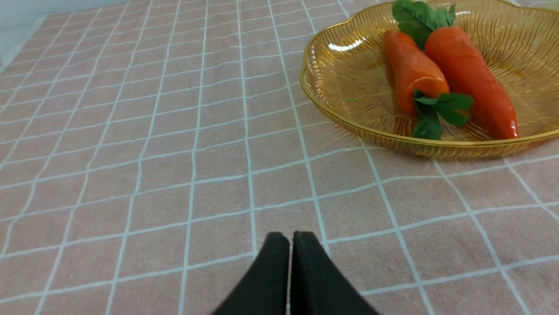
What's the range from the camera to the amber plate seen at 349,87 (centimetres)? Roughly is fine. Digits only. -> 38
If I'm looking through this camera, how far away is point 394,82 (centimetres)? Roughly is fine. Digits only. -> 38
Looking at this photo, what's the depth of point 372,174 (centimetres)? Roughly is fine. Digits only. -> 30
